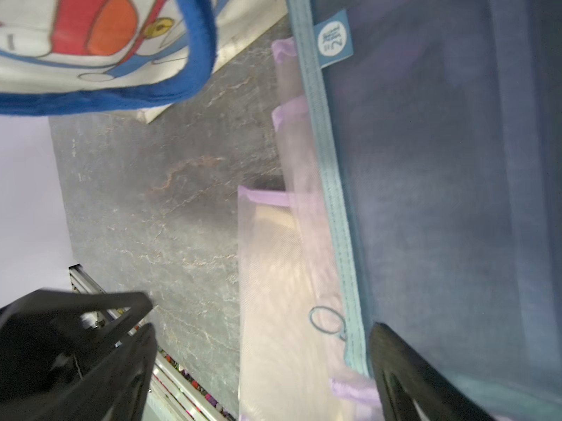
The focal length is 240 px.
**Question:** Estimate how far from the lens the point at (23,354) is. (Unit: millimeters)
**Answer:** 129 millimeters

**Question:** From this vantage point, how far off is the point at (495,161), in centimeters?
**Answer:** 12.0 centimeters

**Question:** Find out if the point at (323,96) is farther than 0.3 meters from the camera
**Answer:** No

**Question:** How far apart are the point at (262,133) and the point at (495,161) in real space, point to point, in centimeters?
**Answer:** 13.8 centimeters

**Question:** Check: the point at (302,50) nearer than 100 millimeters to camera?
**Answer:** No

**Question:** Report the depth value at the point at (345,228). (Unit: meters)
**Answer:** 0.163 meters

